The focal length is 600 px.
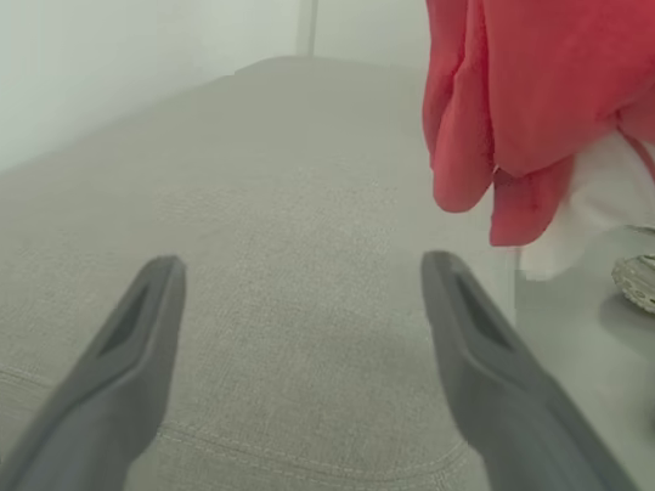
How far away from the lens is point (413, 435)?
0.342 m

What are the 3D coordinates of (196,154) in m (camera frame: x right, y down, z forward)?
(-0.136, -0.095, 0.616)

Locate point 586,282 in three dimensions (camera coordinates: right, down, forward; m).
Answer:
(0.485, 0.068, 1.120)

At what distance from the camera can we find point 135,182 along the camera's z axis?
549 millimetres

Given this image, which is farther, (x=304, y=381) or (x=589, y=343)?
(x=589, y=343)

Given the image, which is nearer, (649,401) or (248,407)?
(248,407)

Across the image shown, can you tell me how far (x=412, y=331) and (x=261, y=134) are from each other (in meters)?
0.373

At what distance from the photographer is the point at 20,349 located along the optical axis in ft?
1.235

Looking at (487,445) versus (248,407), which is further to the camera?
(248,407)

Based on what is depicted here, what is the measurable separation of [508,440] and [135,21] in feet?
3.392

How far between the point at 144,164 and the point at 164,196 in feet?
0.271

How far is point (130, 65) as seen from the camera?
988mm

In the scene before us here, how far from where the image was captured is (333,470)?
32.6cm

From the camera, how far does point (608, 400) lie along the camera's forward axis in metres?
0.842

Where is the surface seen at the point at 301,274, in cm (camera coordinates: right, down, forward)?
(-1.8, 2.0, 43.5)

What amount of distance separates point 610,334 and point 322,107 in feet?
1.967

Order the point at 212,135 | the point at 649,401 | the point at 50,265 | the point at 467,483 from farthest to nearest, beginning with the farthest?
the point at 649,401, the point at 212,135, the point at 50,265, the point at 467,483

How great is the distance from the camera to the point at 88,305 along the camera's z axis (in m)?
0.399

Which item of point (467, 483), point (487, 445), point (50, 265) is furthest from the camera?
point (50, 265)

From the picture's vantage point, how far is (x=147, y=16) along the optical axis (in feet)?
3.262

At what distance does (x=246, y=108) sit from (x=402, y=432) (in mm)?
556

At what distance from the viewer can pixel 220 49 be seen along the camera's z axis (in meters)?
1.285

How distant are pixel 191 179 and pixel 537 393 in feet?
1.684
